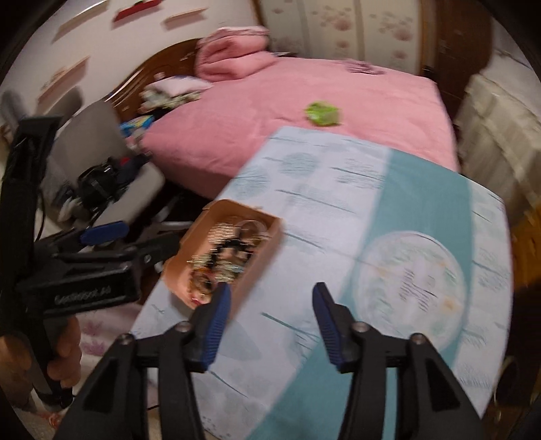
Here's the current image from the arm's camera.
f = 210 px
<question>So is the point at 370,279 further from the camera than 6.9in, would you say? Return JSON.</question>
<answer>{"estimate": true}</answer>
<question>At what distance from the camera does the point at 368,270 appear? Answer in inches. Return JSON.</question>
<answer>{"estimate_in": 11.1}</answer>
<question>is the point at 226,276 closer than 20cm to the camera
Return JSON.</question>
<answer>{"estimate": false}</answer>
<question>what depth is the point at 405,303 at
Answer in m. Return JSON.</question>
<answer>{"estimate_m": 0.242}</answer>
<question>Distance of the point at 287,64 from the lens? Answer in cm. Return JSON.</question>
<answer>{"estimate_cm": 143.8}</answer>
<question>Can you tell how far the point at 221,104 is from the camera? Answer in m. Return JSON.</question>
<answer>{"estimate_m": 1.037}</answer>
